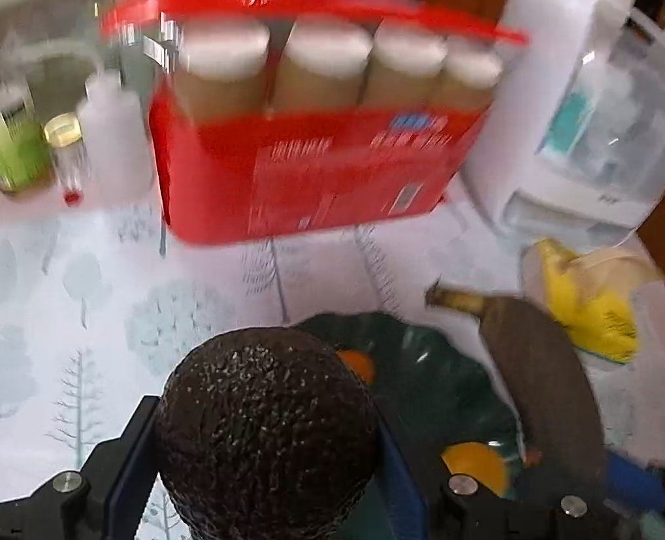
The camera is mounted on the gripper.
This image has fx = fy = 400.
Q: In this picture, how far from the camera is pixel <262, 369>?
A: 0.097m
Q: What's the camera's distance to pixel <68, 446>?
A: 0.215m
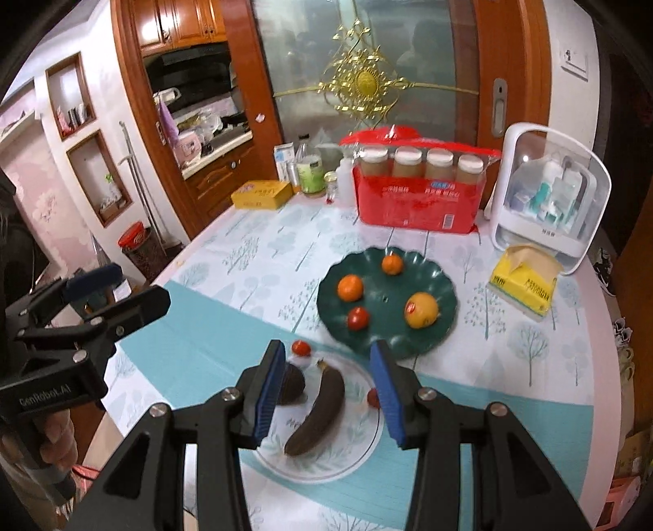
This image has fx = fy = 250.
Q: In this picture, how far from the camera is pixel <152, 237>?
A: 1.241m
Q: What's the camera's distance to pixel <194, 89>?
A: 1.404m
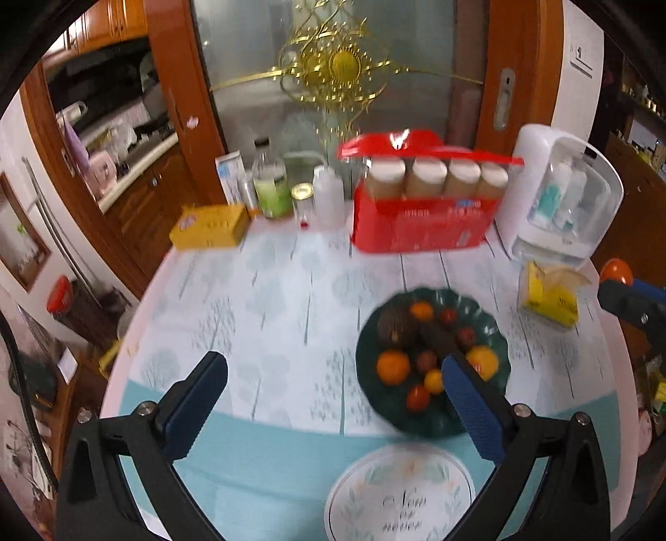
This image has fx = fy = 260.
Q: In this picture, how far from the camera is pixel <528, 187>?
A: 0.337m
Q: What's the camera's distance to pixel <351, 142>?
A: 0.332m
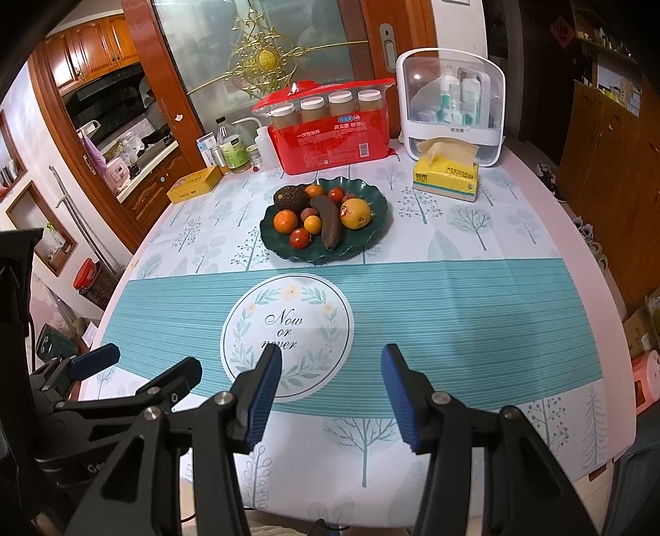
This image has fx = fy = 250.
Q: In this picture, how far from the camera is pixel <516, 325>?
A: 0.277m
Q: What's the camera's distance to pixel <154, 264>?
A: 0.524m
